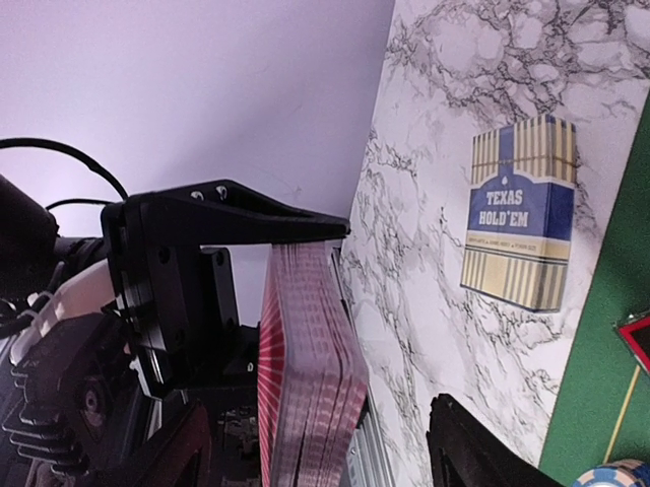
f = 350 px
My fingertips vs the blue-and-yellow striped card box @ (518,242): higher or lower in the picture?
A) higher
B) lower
B) lower
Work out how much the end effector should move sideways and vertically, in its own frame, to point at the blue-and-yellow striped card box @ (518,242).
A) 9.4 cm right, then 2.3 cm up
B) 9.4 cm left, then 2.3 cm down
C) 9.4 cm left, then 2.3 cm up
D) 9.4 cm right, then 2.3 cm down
A) 9.4 cm right, then 2.3 cm up
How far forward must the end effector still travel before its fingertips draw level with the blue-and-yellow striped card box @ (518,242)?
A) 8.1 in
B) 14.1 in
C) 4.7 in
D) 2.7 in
D) 2.7 in
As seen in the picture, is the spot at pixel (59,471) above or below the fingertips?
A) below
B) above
A) below
